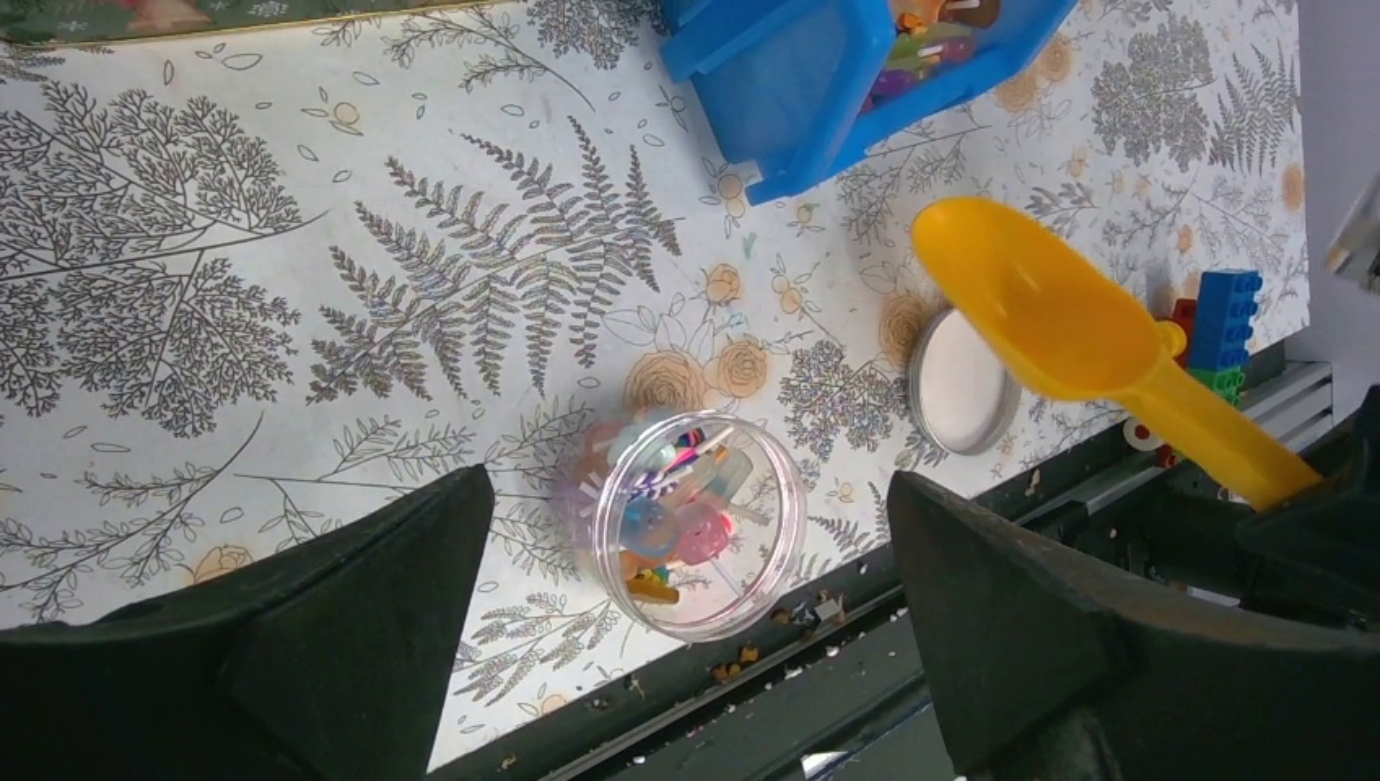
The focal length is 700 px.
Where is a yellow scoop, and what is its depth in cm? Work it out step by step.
Location: (1066, 326)
Edge pixels: (919, 214), (1279, 500)
Apparent size = √((1279 − 919)² + (500 − 214)²) = 460 px
Physical size ≈ 19.2 cm
Depth = focal length × physical size ÷ apparent size = 700 × 19.2 ÷ 460 = 29.2 cm
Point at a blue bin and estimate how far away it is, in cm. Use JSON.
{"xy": [778, 57], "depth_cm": 24.5}
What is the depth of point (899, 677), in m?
0.390
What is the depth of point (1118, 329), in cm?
30.7
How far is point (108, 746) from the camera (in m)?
0.057
